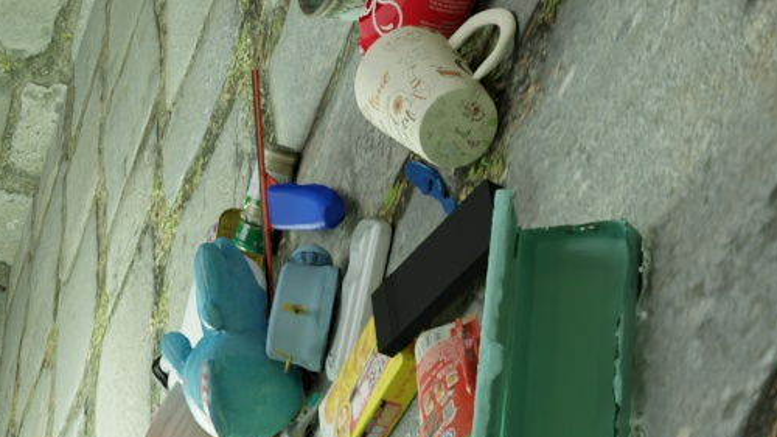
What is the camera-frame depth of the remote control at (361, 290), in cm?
113.7
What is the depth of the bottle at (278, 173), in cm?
142.1
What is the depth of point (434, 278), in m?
0.959
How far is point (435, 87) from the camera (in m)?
0.953
